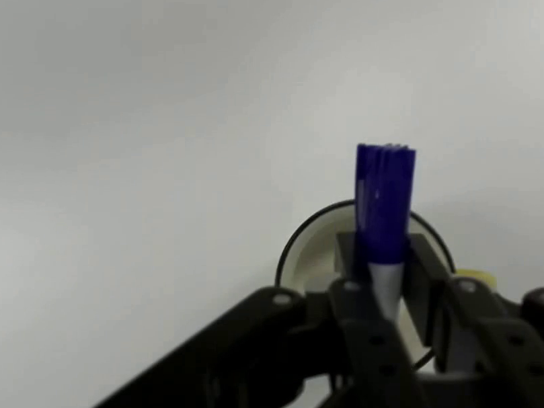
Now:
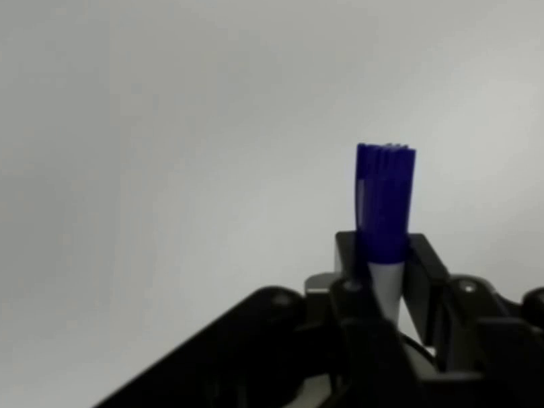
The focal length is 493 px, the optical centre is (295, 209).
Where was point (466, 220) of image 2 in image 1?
[528, 124]
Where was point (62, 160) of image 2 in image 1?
[181, 11]
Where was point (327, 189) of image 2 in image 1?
[405, 74]
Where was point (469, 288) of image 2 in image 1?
on the gripper
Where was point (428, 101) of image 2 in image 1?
out of view
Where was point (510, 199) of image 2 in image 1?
out of view
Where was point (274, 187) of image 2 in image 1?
[358, 64]
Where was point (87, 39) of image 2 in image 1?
out of view
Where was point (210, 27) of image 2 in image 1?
out of view
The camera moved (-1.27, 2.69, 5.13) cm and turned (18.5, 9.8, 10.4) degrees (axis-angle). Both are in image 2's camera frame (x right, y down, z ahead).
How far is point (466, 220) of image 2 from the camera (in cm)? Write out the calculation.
Same point in image 1: (528, 124)
Lens distortion: small
Without the rotation = (528, 124) rotated by (-18.5, -9.8, -10.4) degrees = (426, 254)
Parallax in x = 426 - 466 = -40 px
Pixels from centre = 426 - 295 = 131 px
Depth = (focal length × move right - pixels from centre × move ahead) / parallax = (493 × (-1.27) - 131 × 5.13) / (-40) = (-626.11 - 672.03) / (-40) = -1298.14 / (-40) = 32.5 cm
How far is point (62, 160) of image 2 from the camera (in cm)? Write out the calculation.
Same point in image 1: (181, 11)
Lens distortion: small
Without the rotation = (181, 11) rotated by (-18.5, -9.8, -10.4) degrees = (78, 204)
Parallax in y = 204 - 160 = 44 px
Pixels from centre = 204 - 209 = -5 px
Depth = (focal length × move down - pixels from centre × move ahead) / parallax = (493 × 2.69 - (-5) × 5.13) / 44 = (1326.17 - (-25.65)) / 44 = 1351.82 / 44 = 30.7 cm
